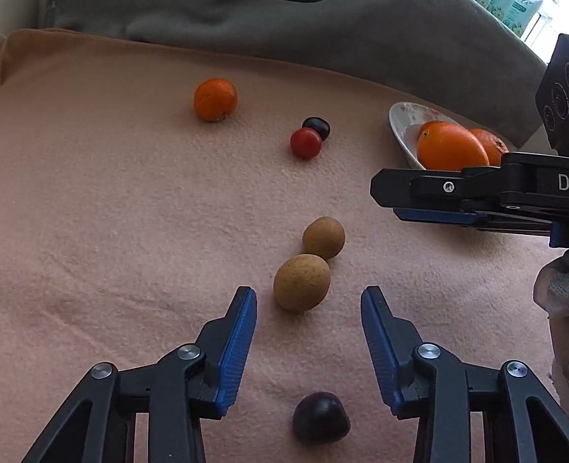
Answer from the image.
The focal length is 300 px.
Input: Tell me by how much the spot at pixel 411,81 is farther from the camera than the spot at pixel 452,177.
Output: 0.239 m
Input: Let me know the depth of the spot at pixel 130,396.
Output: 0.066 m
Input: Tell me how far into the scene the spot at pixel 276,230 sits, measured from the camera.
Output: 0.187 m
